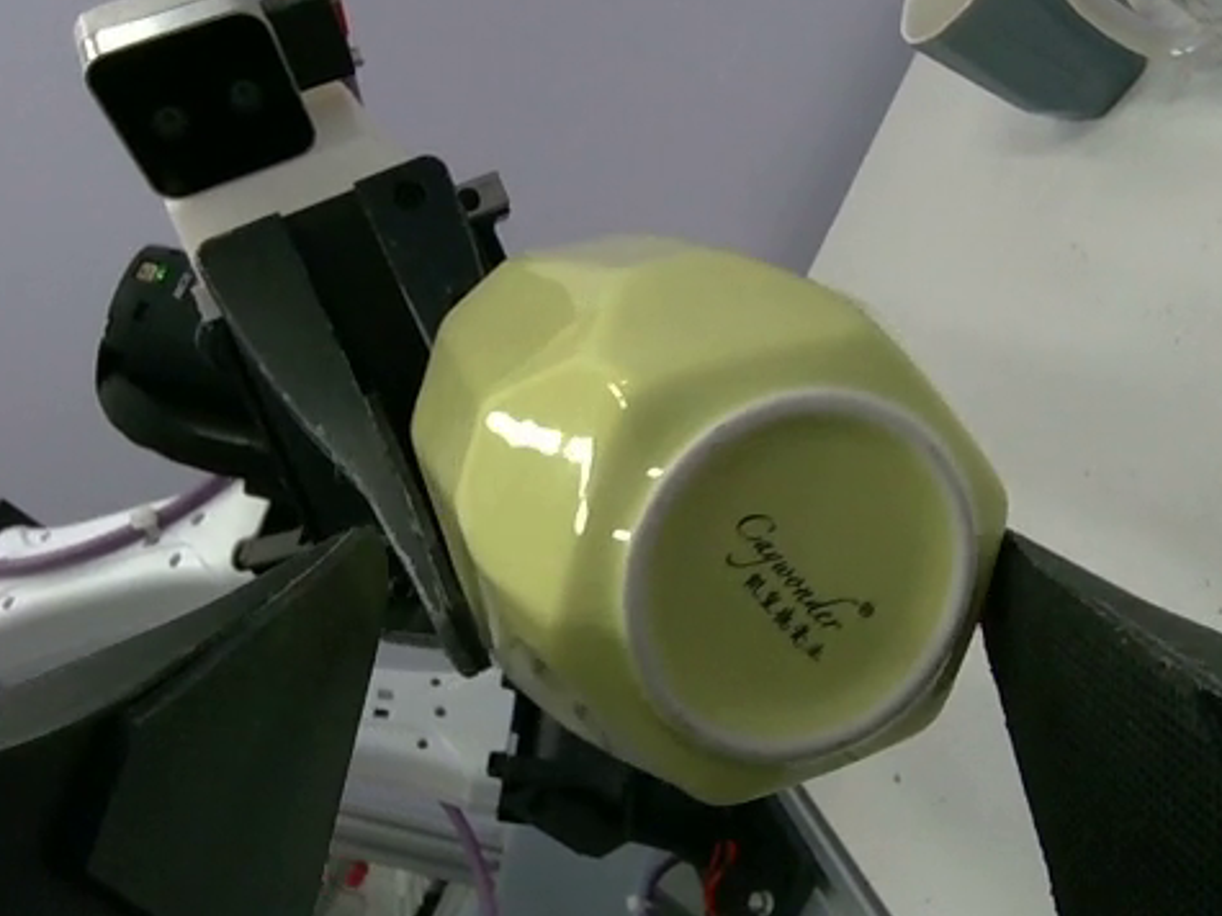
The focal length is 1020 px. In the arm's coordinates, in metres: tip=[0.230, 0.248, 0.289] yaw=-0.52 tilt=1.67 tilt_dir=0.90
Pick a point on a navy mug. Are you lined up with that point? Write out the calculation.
Navy mug: at (986, 11)
Spot straight below the gripper: right of the image
Error right in the image ≈ 0.028 m (measured parallel to the ground, though from here the point appears left of the landing spot)
Error up in the image ≈ 0.402 m
Image right, in the arm's axes = (cos(yaw), sin(yaw)) = (cos(-0.52), sin(-0.52)) = (0.868, -0.497)
Image up, in the arm's axes = (-sin(yaw), cos(yaw)) = (0.497, 0.868)
Move = error right × image right + error up × image up = 0.028 × (0.868, -0.497) + 0.402 × (0.497, 0.868) = (0.224, 0.335) m
Target = tip + move = (0.230, 0.248) + (0.224, 0.335) = (0.454, 0.583) m
Length of the move = √(0.224² + 0.335²) = 0.403 m
Lined up (within 0.02 m)? 0.403 ≥ 0.02, so no
